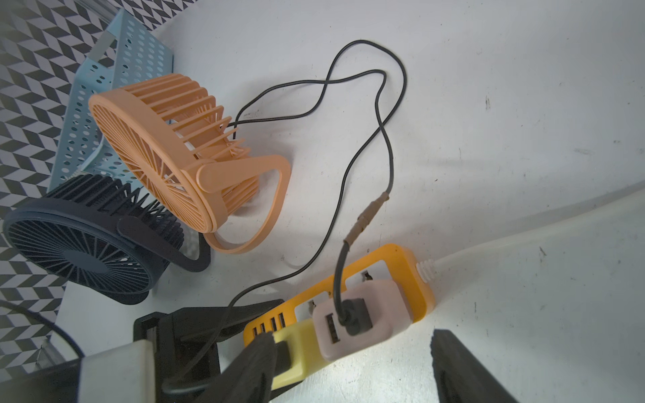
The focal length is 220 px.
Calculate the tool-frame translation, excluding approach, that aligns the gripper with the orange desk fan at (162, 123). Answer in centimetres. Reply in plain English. To line the gripper up with the orange desk fan at (162, 123) in its own frame, it should move 12.9cm to the left and 6.7cm up.
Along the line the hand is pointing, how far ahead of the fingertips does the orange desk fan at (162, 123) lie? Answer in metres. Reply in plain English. Along the tool axis, the orange desk fan at (162, 123) sits beyond the tool tip by 0.106m.
